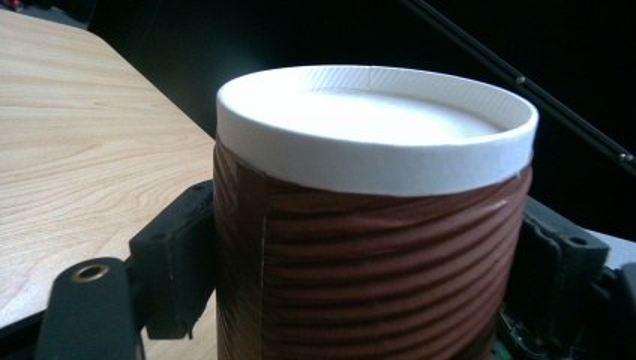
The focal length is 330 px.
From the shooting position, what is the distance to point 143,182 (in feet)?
1.006

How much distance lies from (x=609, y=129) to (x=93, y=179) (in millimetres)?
1086

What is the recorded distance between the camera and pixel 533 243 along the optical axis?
0.233 ft

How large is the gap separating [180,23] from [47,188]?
1.164 metres

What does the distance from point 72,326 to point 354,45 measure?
1106 millimetres

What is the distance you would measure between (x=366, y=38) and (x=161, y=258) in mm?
1088

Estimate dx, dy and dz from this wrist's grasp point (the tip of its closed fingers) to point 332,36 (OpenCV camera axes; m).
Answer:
(0.036, -0.479, 0.953)

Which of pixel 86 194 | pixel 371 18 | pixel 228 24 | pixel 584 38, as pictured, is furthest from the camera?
pixel 228 24

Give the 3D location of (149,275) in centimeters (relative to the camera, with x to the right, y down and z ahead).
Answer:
(-3.5, 2.0, 6.7)

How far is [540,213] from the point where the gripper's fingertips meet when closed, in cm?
5.7

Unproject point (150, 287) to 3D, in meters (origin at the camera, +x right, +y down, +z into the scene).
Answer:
(-0.035, 0.023, 0.068)

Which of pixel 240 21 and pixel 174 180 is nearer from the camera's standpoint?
pixel 174 180

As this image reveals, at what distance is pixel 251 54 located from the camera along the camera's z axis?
1.147m

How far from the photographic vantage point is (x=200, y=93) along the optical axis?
122.6 cm

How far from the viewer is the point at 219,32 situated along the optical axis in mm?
1157

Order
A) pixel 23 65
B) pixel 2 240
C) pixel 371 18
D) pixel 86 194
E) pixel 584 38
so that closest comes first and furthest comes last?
1. pixel 2 240
2. pixel 86 194
3. pixel 23 65
4. pixel 584 38
5. pixel 371 18

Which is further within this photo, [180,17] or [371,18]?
[180,17]

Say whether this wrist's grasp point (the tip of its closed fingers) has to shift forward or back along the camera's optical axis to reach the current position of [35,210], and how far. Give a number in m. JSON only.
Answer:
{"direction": "forward", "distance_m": 0.108}

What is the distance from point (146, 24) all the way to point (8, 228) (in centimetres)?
130.1

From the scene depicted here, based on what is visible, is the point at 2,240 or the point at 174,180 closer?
the point at 2,240

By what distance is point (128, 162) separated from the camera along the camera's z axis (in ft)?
1.029

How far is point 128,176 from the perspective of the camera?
0.983ft

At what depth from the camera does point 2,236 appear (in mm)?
197

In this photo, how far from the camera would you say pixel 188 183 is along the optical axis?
34.5cm

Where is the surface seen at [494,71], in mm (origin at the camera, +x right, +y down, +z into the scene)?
(493, -306, 907)

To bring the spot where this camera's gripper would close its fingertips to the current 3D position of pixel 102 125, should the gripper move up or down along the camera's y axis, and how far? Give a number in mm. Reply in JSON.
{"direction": "up", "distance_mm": 64}

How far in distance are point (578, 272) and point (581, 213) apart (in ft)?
3.487
